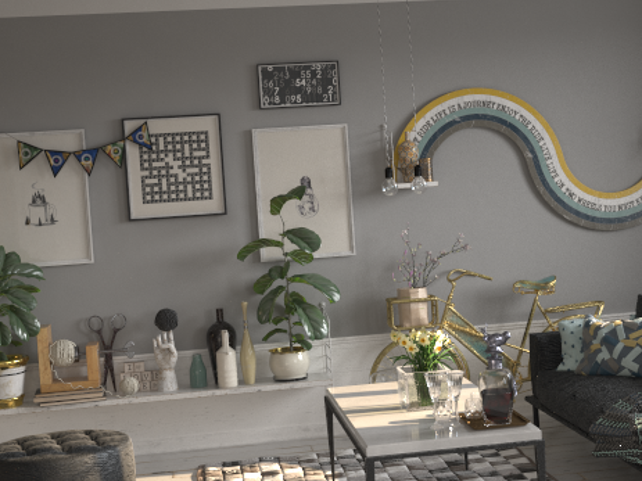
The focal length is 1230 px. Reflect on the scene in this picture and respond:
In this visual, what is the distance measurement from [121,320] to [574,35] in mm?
3299

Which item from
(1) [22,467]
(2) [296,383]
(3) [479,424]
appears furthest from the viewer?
(2) [296,383]

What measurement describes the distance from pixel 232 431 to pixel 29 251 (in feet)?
5.27

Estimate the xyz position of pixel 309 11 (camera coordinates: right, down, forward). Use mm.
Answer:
(-65, -1386, 7426)

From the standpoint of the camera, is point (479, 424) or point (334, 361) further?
point (334, 361)

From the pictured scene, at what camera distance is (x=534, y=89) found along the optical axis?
7.60 metres

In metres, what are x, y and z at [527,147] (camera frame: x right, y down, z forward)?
(1.29, -0.58, 7.57)

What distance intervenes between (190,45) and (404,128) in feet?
4.53

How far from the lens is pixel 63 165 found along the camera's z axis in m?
7.26

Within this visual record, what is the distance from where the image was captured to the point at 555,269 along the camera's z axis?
7.66 metres

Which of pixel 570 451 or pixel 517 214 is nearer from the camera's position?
pixel 570 451

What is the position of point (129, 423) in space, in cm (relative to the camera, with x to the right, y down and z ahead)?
(-113, 109, 741)

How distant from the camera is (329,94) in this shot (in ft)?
24.4

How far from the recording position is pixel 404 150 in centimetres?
737

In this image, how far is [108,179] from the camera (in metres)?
7.34

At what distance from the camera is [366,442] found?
4884mm

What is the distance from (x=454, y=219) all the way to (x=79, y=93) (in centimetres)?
237

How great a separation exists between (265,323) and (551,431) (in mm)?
1825

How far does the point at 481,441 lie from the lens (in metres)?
4.87

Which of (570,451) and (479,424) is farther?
(570,451)

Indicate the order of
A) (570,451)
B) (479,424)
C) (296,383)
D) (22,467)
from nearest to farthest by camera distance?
(479,424) → (22,467) → (570,451) → (296,383)

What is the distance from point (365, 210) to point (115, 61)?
1.73 metres

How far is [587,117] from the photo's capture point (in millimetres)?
7638
